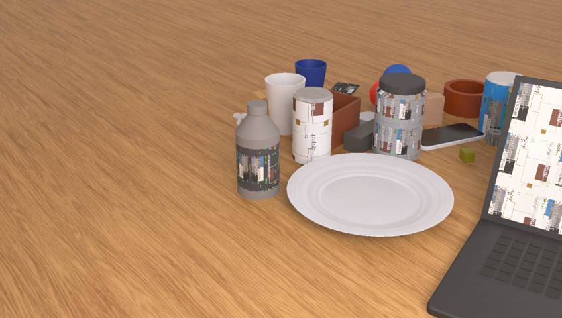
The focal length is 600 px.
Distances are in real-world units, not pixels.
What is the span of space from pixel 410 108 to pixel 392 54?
0.645 metres

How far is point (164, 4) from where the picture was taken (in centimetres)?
210.3

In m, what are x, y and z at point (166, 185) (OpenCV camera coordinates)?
(-0.182, 0.042, 0.957)

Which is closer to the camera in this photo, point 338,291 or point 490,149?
point 338,291

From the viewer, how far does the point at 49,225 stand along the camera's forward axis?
0.853 m

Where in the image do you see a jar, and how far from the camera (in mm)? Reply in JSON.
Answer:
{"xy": [399, 115], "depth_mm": 975}

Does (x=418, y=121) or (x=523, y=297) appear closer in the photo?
(x=523, y=297)

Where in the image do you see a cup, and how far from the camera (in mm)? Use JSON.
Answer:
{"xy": [282, 99], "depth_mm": 1085}

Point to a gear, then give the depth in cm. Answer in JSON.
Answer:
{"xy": [493, 137], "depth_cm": 107.7}

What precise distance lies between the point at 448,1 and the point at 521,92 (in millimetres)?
1444

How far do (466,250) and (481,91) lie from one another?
0.560 metres

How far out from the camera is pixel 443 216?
0.839m

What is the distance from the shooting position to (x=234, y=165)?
3.334ft

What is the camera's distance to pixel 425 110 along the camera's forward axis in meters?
1.152

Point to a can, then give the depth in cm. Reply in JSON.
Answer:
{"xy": [311, 124], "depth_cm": 97.3}

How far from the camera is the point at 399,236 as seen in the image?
0.830m

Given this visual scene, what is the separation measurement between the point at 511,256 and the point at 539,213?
8.5cm

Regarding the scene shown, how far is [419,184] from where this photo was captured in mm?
939

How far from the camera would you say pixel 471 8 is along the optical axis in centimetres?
205.3

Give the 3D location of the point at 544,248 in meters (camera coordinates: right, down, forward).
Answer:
(0.343, 0.117, 0.782)
